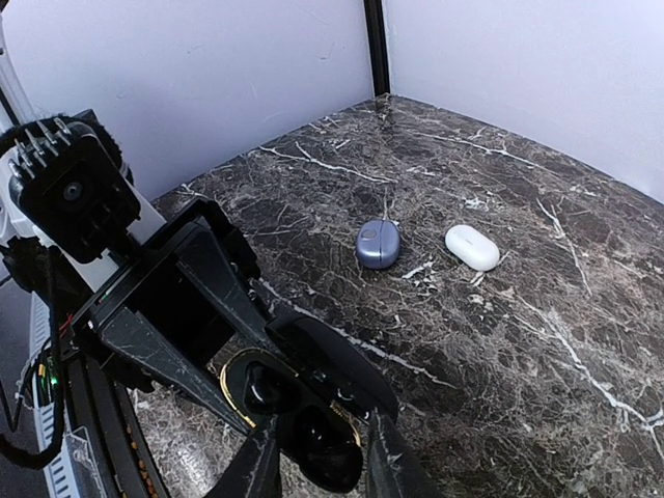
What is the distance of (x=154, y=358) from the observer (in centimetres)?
12.2

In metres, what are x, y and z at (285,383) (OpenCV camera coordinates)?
(-0.011, 0.041, 0.105)

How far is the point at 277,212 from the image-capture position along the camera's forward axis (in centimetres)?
48.1

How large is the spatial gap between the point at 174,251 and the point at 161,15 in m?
0.540

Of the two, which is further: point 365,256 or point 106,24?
point 106,24

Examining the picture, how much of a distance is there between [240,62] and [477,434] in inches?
26.31

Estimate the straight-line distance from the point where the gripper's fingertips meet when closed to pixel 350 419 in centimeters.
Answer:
1.5

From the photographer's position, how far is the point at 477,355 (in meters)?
0.282

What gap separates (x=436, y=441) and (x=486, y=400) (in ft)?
0.175

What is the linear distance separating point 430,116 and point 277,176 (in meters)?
0.334

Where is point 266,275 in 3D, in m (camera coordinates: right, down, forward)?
(-0.063, 0.029, 0.395)

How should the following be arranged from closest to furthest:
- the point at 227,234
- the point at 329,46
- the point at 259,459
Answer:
the point at 259,459
the point at 227,234
the point at 329,46

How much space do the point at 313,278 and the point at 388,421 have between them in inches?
11.72

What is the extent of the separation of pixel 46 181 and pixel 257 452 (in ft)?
0.329

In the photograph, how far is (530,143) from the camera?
0.531 metres

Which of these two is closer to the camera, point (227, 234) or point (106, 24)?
point (227, 234)

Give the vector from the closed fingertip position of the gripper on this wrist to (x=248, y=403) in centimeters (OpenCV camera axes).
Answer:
(-2.3, -0.5, 0.8)

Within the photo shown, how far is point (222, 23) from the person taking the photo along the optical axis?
1.746ft

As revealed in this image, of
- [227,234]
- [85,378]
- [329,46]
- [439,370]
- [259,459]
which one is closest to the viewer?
[259,459]

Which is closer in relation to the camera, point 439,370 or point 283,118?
point 439,370

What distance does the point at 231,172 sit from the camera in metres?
0.587

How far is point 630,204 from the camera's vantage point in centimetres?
38.1

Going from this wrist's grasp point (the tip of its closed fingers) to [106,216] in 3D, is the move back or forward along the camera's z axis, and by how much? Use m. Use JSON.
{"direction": "forward", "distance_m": 0.021}

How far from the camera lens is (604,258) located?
326 millimetres

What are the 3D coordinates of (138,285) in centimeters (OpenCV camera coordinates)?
(-8.0, 1.6, 14.1)

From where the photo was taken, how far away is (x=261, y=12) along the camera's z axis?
56.4 cm

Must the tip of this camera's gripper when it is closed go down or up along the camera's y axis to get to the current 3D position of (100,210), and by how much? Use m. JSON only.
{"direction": "up", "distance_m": 0.066}
